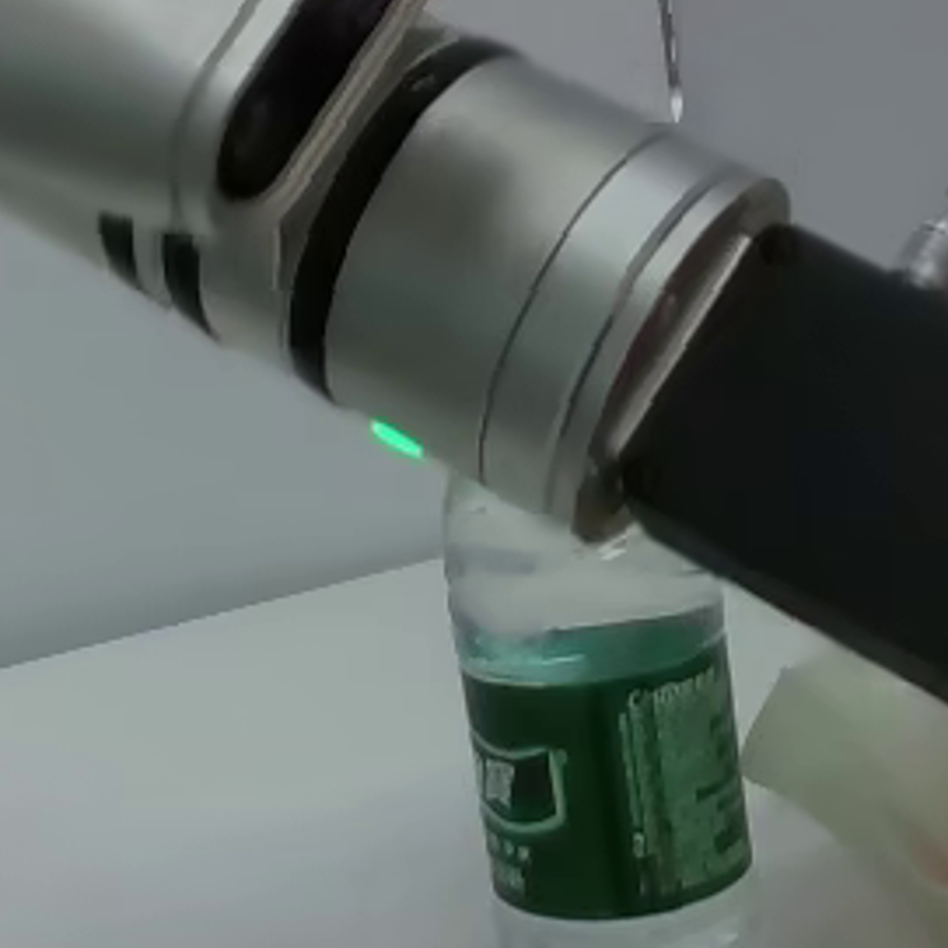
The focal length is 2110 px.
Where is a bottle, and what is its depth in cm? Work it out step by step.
Location: (610, 792)
Endpoints: (474, 763), (735, 730)
Apparent size = √((735 − 474)² + (763 − 730)²) = 263 px
Real size ≈ 5.7 cm
Distance from the camera = focal length × real size / apparent size = 2110 × 5.7 / 263 = 45.7 cm
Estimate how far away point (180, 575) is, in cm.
89.1
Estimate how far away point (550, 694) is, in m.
0.447
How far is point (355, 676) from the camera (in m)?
0.762
